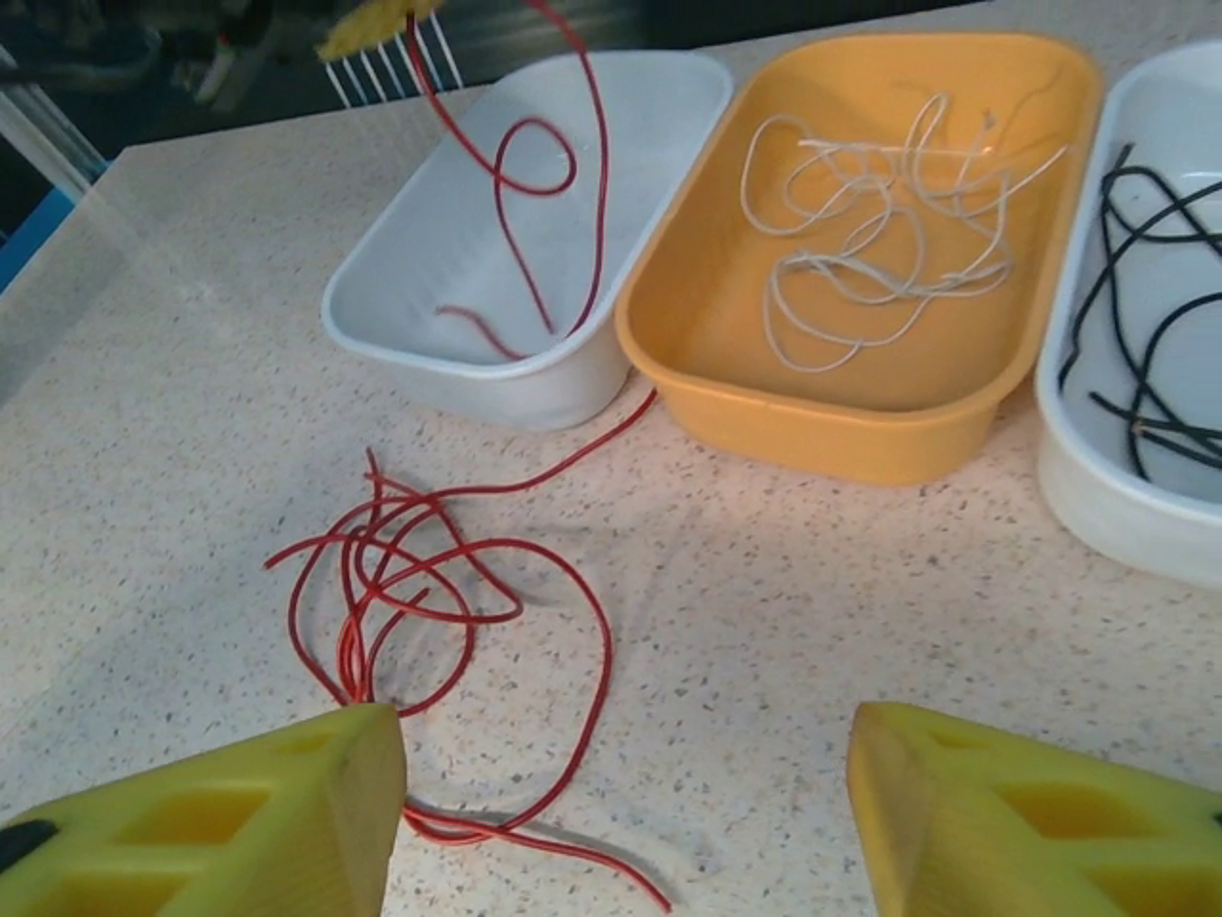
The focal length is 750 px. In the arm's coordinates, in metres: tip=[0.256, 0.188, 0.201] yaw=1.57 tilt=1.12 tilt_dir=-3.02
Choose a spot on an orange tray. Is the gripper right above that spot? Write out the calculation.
Orange tray: at (902, 415)
Where the gripper would land: (775, 914)
Error right in the picture: about 0.068 m
Error up in the picture: about 0.137 m
Picture right, in the arm's axes = (cos(yaw), sin(yaw)) = (cos(1.57), sin(1.57)) = (0.001, 1.000)
Picture up, in the arm's axes = (-sin(yaw), cos(yaw)) = (-1.000, 0.001)
Move = error right * picture right + error up * picture up = 0.068 * (0.001, 1.000) + 0.137 * (-1.000, 0.001) = (-0.137, 0.068) m
Goal = tip + move = (0.256, 0.188) + (-0.137, 0.068) = (0.119, 0.256) m
Length of the move = sqrt((-0.137)^2 + 0.068^2) = 0.153 m
Lined up (within 0.02 m)? 0.153 >= 0.02, so no
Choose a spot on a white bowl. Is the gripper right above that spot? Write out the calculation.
White bowl: at (1159, 524)
Where the gripper would land: (775, 914)
Error right in the picture: about 0.134 m
Error up in the picture: about 0.092 m
Picture right, in the arm's axes = (cos(yaw), sin(yaw)) = (cos(1.57), sin(1.57)) = (0.001, 1.000)
Picture up, in the arm's axes = (-sin(yaw), cos(yaw)) = (-1.000, 0.001)
Move = error right * picture right + error up * picture up = 0.134 * (0.001, 1.000) + 0.092 * (-1.000, 0.001) = (-0.092, 0.134) m
Goal = tip + move = (0.256, 0.188) + (-0.092, 0.134) = (0.164, 0.322) m
Length of the move = sqrt((-0.092)^2 + 0.134^2) = 0.163 m
Lined up (within 0.02 m)? 0.163 >= 0.02, so no
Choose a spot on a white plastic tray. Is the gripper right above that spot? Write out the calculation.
White plastic tray: at (434, 253)
Where the gripper would land: (775, 914)
Error right in the picture: about -0.149 m
Error up in the picture: about 0.334 m
Picture right, in the arm's axes = (cos(yaw), sin(yaw)) = (cos(1.57), sin(1.57)) = (0.001, 1.000)
Picture up, in the arm's axes = (-sin(yaw), cos(yaw)) = (-1.000, 0.001)
Move = error right * picture right + error up * picture up = -0.149 * (0.001, 1.000) + 0.334 * (-1.000, 0.001) = (-0.334, -0.149) m
Goal = tip + move = (0.256, 0.188) + (-0.334, -0.149) = (-0.078, 0.039) m
Length of the move = sqrt((-0.334)^2 + (-0.149)^2) = 0.366 m
Lined up (within 0.02 m)? 0.366 >= 0.02, so no
